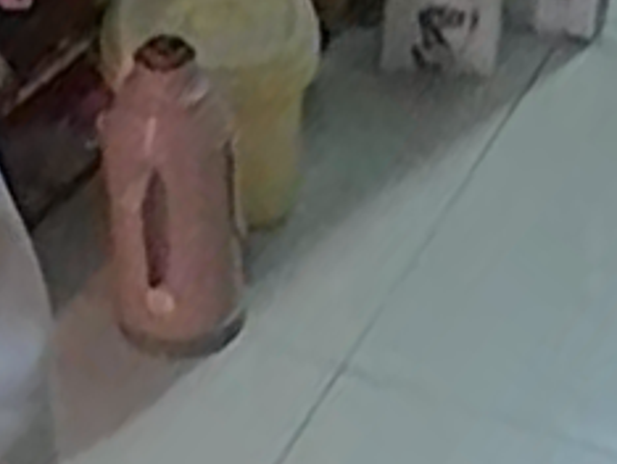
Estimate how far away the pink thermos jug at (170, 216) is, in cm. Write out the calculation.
Edges: (158, 36), (188, 357)
Physical span ≈ 36.0 cm
Span in pixels = √((188 - 158)² + (357 - 36)²) = 322 px
Focal length ≈ 1620 px
Depth = focal length · physical span / span in pixels = 1620 · 36.0 / 322 = 181.1 cm
